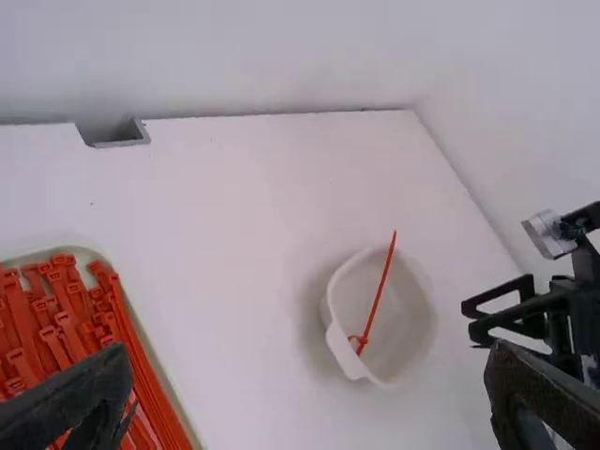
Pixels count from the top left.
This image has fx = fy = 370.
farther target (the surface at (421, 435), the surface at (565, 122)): the surface at (565, 122)
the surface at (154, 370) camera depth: 285 millimetres
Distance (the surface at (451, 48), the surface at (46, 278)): 831 millimetres
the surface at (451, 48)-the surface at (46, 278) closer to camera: the surface at (46, 278)
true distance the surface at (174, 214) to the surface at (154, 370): 152 millimetres
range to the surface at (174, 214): 369 millimetres
